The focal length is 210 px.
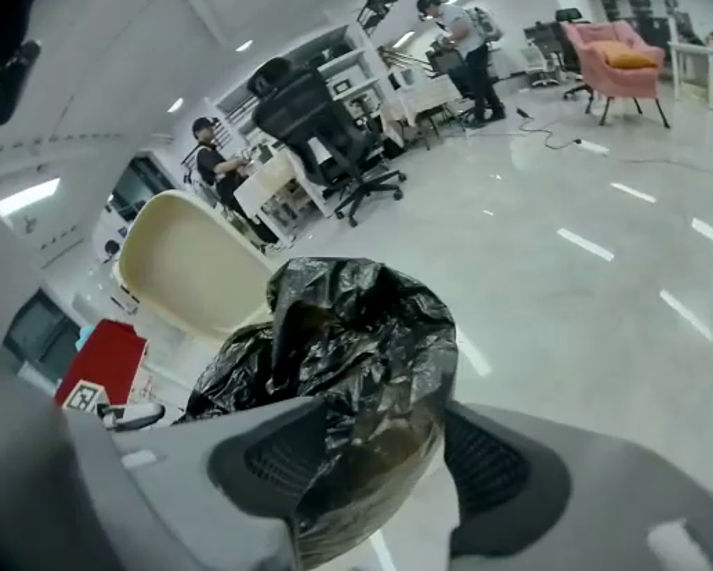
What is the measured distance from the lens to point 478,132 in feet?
5.459

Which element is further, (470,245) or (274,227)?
(274,227)

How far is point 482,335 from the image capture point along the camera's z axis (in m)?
0.481

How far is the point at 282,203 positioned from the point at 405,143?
1906 mm

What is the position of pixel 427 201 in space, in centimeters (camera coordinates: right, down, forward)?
(41.6, -51.2, 116.3)

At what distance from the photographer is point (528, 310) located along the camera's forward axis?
1.446 feet

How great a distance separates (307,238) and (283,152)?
31.67 inches

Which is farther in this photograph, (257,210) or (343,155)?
(257,210)

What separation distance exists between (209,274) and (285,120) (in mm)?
1249

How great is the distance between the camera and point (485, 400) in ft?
1.219

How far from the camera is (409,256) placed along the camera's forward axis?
901 millimetres

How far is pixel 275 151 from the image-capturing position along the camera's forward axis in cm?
186.9

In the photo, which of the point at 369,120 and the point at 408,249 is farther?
the point at 369,120

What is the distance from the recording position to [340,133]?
3.696 feet

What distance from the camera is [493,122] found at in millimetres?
1683

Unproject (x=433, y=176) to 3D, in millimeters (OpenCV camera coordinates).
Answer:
(547, -818, 1391)

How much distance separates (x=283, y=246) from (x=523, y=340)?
2.346 metres

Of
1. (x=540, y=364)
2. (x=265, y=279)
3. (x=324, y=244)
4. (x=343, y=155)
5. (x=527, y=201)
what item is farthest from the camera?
(x=324, y=244)

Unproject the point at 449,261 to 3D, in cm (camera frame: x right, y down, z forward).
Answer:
(34.9, -9.3, 73.5)

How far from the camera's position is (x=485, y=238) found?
2.306 ft

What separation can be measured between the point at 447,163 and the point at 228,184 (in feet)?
6.373

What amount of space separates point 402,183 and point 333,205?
0.870 m

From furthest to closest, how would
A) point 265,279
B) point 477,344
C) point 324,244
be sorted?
point 324,244
point 477,344
point 265,279
